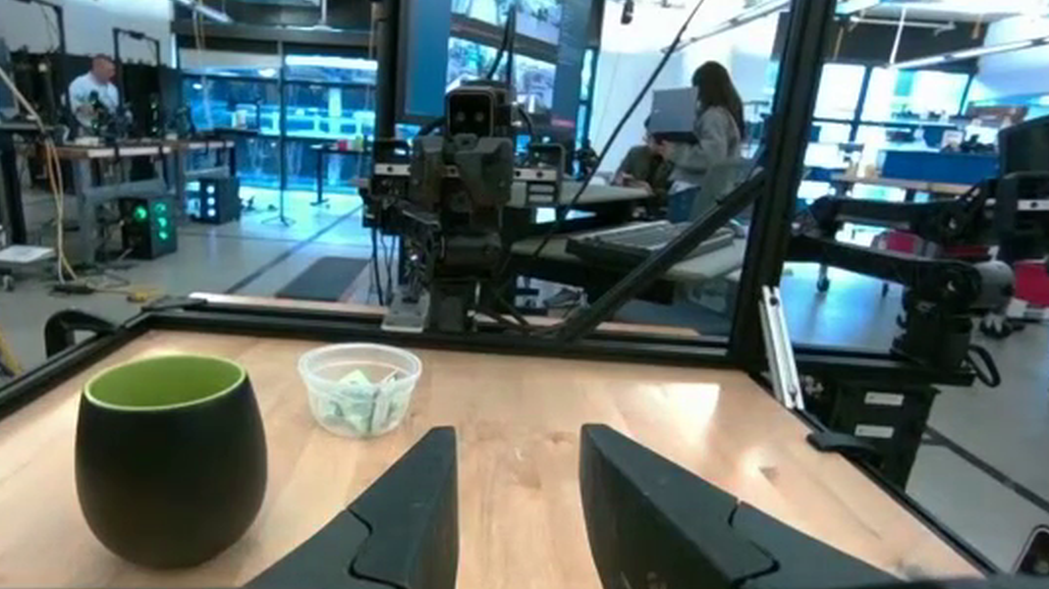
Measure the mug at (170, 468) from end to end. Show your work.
Actual size ≈ 12.3 cm
Edges: (170, 356), (170, 566)
Size in the image = 566 − 356 = 210 px
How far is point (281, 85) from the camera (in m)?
5.51
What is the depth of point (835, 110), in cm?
490.7
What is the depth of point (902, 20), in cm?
464.1
